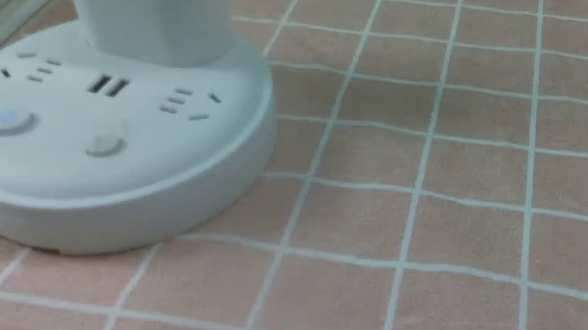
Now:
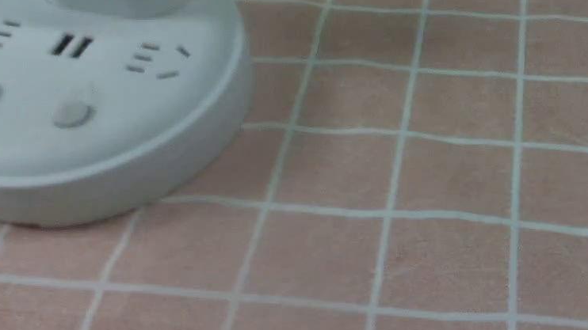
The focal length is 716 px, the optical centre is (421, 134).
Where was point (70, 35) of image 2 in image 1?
[107, 76]
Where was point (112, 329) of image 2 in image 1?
out of view
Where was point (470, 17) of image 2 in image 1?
[485, 92]
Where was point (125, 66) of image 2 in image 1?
[158, 107]
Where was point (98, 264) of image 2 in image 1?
[114, 292]
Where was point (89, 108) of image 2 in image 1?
[120, 140]
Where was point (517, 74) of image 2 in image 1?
[528, 147]
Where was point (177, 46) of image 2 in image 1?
[210, 93]
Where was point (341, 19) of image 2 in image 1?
[363, 86]
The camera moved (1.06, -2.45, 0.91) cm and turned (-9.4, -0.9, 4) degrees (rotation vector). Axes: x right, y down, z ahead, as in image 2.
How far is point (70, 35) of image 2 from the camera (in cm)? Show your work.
Same point in image 1: (107, 76)
Lens distortion: small
Without the rotation = (107, 76) rotated by (9.4, 0.9, -4) degrees = (105, -22)
Shift in y = -22 − 35 = -57 px
Pixels from centre = -22 − 134 = -156 px
Depth = (focal length × move down − pixels from centre × move ahead) ÷ shift = (716 × (-2.45) − (-156) × 0.91) ÷ (-57) = (-1754.2 − (-141.96)) ÷ (-57) = -1612.24 ÷ (-57) = 28.3 cm
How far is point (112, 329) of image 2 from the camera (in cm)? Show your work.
Same point in image 1: out of view, so can't triangulate
Estimated depth ≈ 23.8 cm
